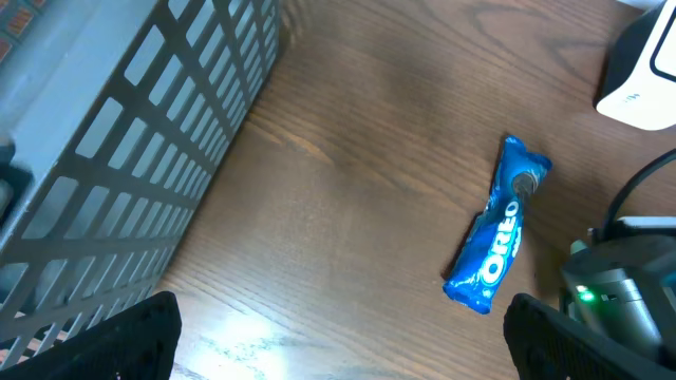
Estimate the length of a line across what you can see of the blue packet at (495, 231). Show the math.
Actual size ≈ 17.9 cm
Edge pixels: (465, 304), (529, 153)
Size in pixels = √((529 − 465)² + (304 − 153)²) = 164 px
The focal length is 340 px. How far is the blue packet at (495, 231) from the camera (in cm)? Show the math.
Depth = focal length × actual size / size in pixels = 340 × 17.9 / 164 = 37.1 cm
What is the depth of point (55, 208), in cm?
14.5
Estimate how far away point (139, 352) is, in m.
0.081
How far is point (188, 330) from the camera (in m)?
0.340
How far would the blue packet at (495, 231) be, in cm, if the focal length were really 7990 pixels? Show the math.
Depth = focal length × actual size / size in pixels = 7990 × 17.9 / 164 = 872.1 cm
